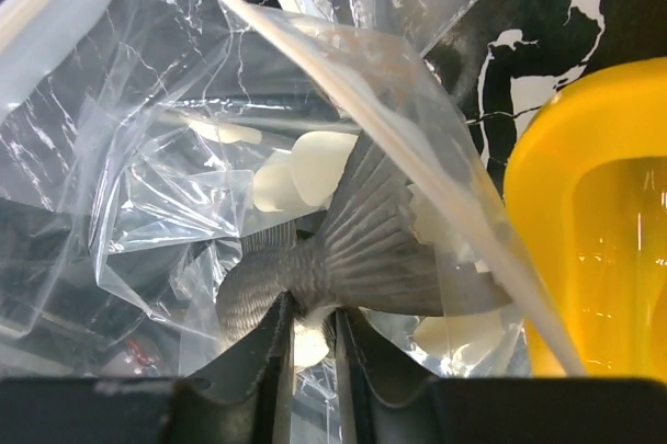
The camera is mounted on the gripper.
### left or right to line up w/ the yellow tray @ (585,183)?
right

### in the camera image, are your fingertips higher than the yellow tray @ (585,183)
no

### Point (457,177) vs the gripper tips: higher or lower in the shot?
higher

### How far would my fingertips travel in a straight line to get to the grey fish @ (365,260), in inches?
~1.2 in

